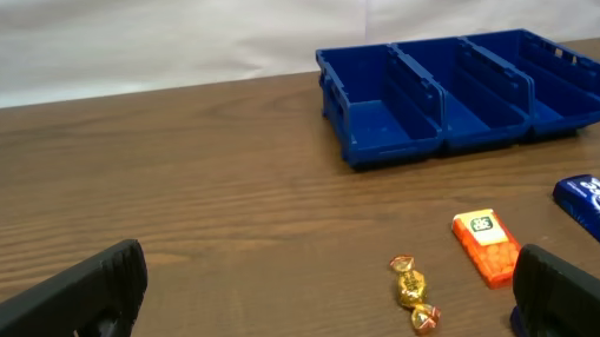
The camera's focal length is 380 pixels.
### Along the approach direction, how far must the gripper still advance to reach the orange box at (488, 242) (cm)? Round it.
16

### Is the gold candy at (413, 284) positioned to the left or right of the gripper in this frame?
right

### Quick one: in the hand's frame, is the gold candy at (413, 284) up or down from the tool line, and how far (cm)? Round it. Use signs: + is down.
15

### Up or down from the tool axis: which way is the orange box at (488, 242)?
down

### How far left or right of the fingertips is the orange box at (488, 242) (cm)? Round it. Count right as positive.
12

